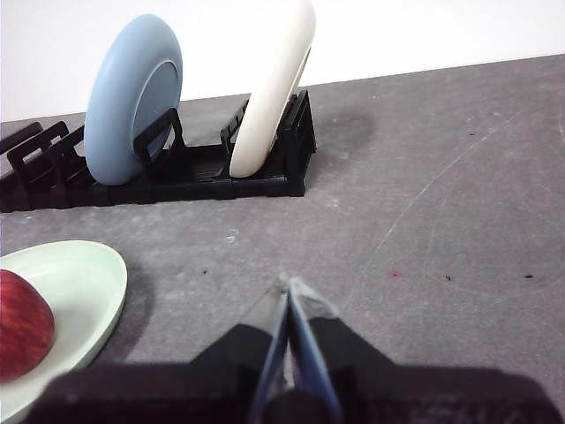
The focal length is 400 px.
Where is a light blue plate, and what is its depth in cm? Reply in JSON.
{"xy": [138, 84], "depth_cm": 38.9}
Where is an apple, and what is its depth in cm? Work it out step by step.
Pixel: (26, 315)
Opposite edges: (27, 282), (27, 371)
Apparent size = 371 - 282 = 89 px
Physical size ≈ 6.0 cm
Depth = focal length × physical size / apparent size = 400 × 6.0 / 89 = 27.0 cm
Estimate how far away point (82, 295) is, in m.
0.347
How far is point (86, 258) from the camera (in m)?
0.365
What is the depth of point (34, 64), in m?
0.847
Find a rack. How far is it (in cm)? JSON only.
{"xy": [49, 178], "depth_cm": 51.8}
